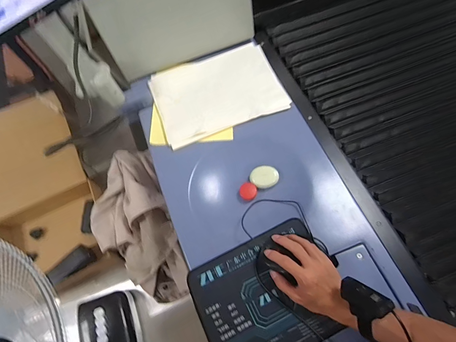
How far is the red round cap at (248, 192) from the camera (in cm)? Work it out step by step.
Opposite edges: (248, 181), (248, 201)
True size: about 4.4 cm
Apparent size = 201 - 181 = 20 px
Focal length: about 280 px
Depth = focal length * true size / apparent size = 280 * 4.4 / 20 = 61.6 cm
